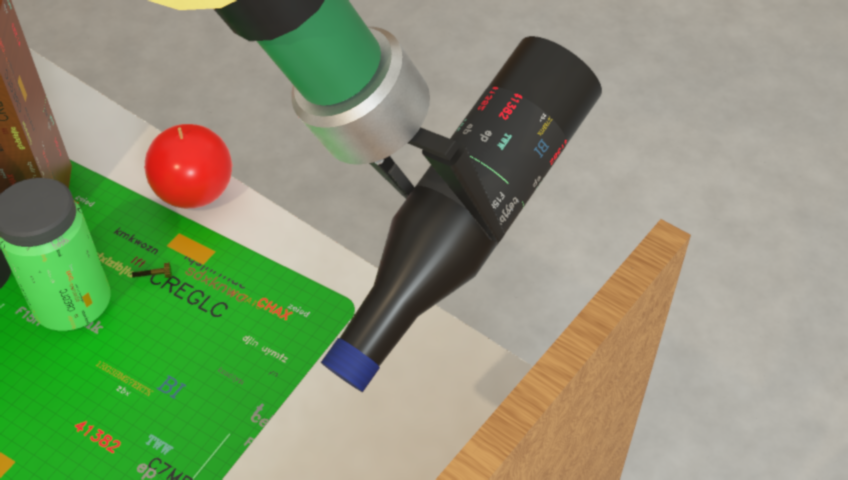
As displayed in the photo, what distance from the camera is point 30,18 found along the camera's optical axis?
203.8 cm

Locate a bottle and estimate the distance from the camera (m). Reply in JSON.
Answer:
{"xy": [442, 225], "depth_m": 0.601}

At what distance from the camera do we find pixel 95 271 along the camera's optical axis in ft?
2.599

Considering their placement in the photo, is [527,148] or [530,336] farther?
[530,336]

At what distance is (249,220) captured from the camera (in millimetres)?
887

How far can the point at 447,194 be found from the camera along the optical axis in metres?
0.606

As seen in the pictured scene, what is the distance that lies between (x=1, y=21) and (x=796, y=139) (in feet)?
4.639

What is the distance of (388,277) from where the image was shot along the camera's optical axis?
1.993 feet

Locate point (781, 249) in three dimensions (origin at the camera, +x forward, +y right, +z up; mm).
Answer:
(1662, 558, -15)

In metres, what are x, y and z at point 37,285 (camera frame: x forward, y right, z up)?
(0.765, -0.278, -0.033)

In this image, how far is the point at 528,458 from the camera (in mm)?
557

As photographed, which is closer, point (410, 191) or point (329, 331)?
point (410, 191)

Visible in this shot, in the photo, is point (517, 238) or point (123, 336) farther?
point (517, 238)

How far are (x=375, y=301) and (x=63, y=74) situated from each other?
54.3 cm

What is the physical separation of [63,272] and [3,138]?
0.120 metres

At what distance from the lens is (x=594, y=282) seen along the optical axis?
1.620 m

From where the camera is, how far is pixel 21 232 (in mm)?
727

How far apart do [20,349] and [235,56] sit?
123.6cm
